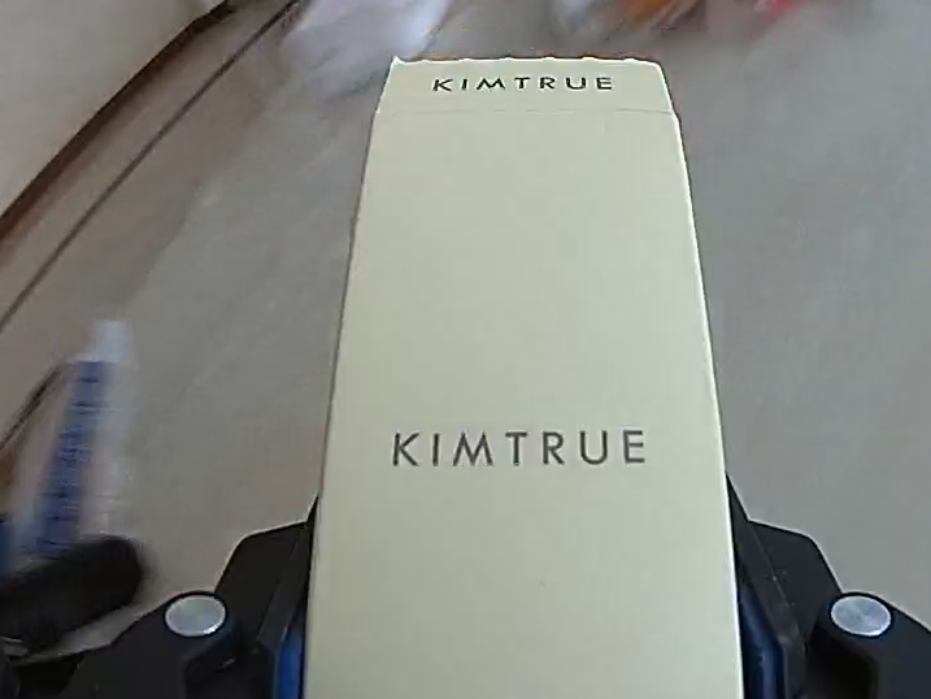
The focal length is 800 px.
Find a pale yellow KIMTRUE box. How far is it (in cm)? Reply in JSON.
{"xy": [518, 611], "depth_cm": 7.6}
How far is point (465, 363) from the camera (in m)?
0.093
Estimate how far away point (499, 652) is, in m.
0.073
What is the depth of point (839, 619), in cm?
7.3
